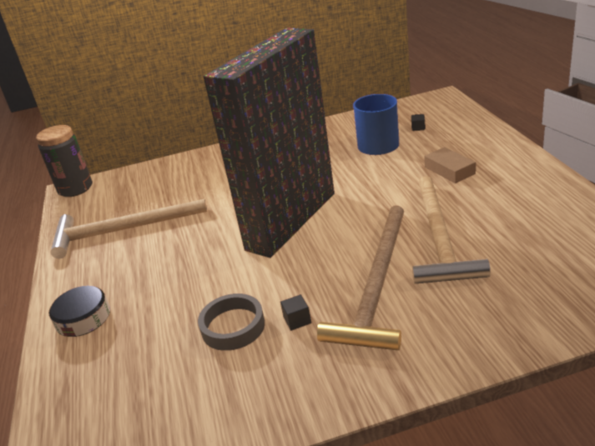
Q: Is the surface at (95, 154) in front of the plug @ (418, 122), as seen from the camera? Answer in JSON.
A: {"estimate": false}
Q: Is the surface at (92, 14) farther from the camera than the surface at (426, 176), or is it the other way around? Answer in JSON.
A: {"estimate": "surface at (92, 14)"}
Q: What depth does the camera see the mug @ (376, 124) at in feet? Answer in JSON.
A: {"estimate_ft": 4.1}
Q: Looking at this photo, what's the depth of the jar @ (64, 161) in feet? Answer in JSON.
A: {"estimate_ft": 4.1}
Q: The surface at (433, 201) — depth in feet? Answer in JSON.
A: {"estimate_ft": 3.5}
